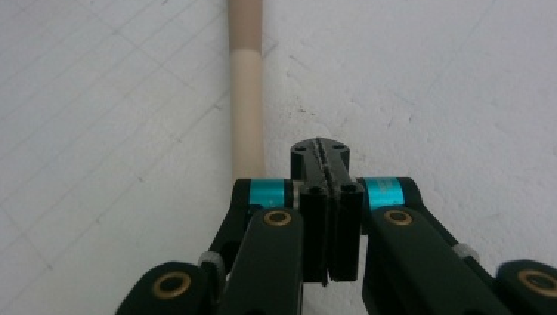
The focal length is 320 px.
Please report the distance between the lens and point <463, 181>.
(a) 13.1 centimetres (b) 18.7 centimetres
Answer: (a)
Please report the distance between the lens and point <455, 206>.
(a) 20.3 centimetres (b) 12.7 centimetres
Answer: (b)
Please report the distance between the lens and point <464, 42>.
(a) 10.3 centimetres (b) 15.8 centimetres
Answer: (b)
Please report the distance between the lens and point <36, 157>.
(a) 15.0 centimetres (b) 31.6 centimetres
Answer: (a)
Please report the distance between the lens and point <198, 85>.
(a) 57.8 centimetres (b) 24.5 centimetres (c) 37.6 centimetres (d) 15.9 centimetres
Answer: (d)
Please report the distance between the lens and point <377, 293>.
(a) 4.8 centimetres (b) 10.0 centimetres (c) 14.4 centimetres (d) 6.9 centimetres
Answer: (d)
